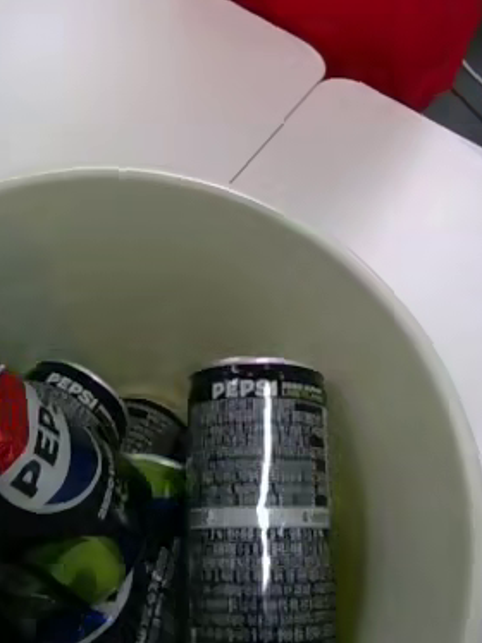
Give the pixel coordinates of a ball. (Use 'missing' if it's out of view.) missing
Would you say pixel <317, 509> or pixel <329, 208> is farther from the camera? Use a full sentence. Of pixel <317, 509> and pixel <329, 208>, the one with the larger depth is pixel <329, 208>.
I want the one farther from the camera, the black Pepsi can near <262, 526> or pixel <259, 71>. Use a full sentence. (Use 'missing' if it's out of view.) Of the black Pepsi can near <262, 526> and pixel <259, 71>, the more distant from the viewpoint is pixel <259, 71>.
